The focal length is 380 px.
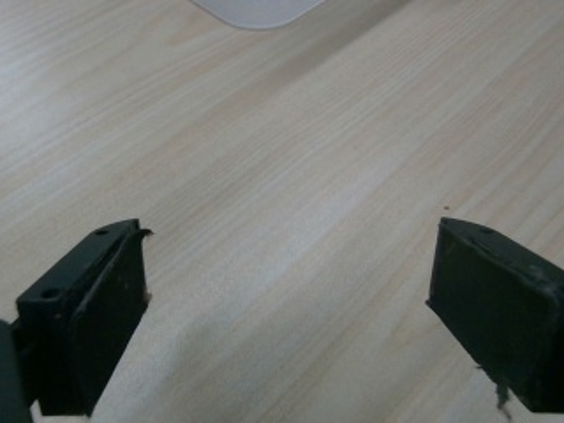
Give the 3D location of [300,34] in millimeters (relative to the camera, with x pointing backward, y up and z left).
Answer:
(-206, 95, -10)

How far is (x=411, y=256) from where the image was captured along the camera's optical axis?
0.482ft

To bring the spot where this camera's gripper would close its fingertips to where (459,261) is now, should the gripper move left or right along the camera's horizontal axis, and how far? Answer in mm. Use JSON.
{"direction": "right", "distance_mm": 36}

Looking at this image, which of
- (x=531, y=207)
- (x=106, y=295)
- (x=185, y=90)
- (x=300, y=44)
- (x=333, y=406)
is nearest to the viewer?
(x=106, y=295)

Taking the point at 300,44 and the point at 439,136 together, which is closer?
the point at 439,136

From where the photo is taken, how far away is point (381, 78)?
0.193 metres

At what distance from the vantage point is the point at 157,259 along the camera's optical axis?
0.139 m

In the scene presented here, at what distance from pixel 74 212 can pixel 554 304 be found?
0.151 meters

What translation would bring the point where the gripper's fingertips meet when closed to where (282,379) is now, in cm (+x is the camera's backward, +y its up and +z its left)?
(-0.9, -4.6, 0.3)

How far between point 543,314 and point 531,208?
0.366 feet

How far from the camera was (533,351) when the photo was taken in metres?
0.069

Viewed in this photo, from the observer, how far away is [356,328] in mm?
132

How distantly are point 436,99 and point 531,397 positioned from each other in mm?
150

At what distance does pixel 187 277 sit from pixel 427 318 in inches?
3.37

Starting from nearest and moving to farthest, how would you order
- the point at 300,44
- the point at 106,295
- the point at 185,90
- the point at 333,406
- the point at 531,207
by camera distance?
the point at 106,295 < the point at 333,406 < the point at 531,207 < the point at 185,90 < the point at 300,44

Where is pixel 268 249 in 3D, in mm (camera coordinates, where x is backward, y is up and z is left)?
(-144, -14, 5)

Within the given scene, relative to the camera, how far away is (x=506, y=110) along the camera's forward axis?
0.187 metres

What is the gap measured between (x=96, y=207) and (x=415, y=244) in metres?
0.125

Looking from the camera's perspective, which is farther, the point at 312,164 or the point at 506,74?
the point at 506,74

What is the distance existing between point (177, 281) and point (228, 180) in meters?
0.047

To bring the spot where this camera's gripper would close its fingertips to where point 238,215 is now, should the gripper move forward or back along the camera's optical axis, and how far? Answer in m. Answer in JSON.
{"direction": "forward", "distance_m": 0.036}

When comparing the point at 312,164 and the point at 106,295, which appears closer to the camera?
the point at 106,295

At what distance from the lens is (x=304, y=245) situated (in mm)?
146

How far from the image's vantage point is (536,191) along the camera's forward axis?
0.542 feet

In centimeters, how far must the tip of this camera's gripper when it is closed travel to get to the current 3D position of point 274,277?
3.1

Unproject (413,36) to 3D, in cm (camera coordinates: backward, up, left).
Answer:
(-21.0, 9.5, -7.1)

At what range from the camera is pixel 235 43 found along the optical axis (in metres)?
0.200
